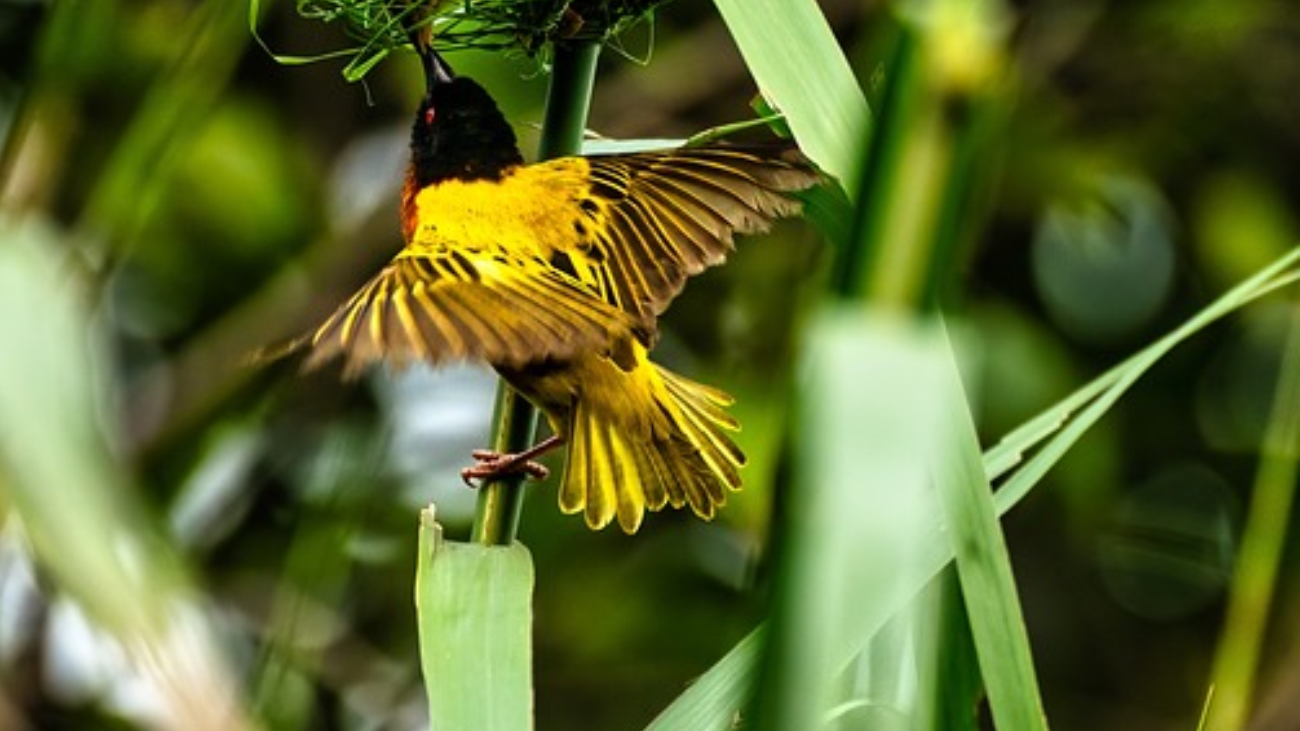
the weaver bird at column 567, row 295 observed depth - 0.87 m
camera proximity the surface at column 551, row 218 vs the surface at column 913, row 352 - The surface at column 913, row 352
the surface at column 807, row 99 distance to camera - 0.69 m
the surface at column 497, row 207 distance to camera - 0.93 m
